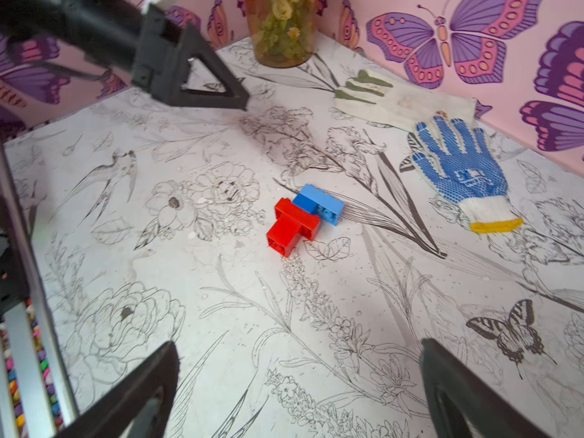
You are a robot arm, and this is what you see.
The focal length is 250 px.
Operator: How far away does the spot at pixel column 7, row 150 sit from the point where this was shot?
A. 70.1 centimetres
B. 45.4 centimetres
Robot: B
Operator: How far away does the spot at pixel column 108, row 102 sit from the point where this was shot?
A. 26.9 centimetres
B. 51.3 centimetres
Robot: B
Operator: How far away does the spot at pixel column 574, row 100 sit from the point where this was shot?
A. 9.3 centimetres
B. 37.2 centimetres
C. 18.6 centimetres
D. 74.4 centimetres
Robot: B
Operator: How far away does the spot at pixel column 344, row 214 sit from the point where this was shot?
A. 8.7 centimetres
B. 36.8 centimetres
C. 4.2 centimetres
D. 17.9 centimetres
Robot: B
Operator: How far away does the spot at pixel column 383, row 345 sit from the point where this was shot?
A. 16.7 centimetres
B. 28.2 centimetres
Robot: B
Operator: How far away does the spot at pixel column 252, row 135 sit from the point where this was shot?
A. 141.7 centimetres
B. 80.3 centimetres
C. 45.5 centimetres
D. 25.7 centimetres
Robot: C
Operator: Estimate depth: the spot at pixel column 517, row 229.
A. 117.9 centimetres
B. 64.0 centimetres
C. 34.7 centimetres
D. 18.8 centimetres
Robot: C
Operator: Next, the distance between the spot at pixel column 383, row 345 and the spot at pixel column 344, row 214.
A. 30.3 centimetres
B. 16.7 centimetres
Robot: B
